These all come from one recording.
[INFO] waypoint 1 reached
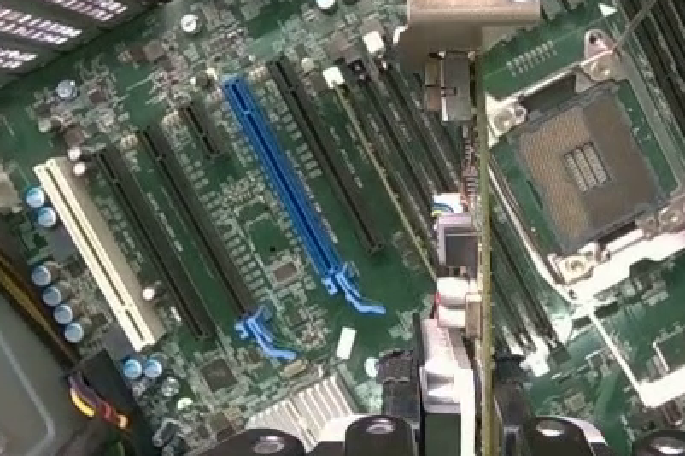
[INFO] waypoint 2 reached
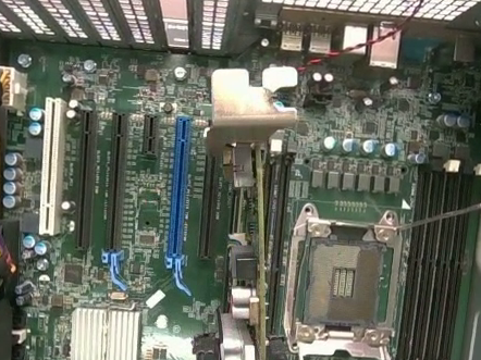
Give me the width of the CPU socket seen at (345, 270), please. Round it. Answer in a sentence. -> The span of the CPU socket seen at (345, 270) from edge to edge is 8 cm.
